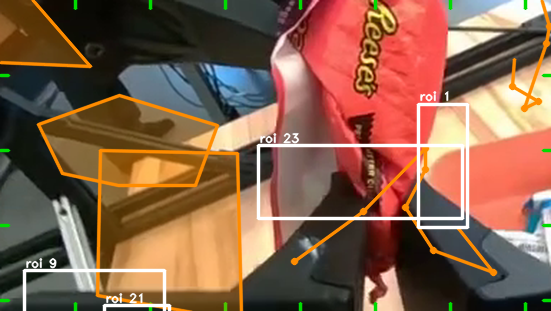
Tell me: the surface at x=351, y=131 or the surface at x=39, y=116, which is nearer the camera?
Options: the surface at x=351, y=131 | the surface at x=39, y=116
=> the surface at x=351, y=131
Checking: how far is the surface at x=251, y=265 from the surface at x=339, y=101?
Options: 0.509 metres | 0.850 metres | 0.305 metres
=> 0.509 metres
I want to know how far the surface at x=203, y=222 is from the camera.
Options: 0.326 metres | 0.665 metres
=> 0.665 metres
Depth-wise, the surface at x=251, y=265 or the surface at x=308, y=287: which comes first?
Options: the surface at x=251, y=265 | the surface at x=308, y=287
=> the surface at x=308, y=287
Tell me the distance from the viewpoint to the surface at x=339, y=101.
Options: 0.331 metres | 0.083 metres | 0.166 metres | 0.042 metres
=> 0.083 metres
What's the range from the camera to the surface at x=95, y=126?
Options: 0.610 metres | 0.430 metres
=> 0.610 metres
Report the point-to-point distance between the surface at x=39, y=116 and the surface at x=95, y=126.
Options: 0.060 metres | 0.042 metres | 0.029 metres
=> 0.060 metres
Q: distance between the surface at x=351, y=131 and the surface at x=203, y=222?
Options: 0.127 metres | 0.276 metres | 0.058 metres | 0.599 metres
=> 0.599 metres
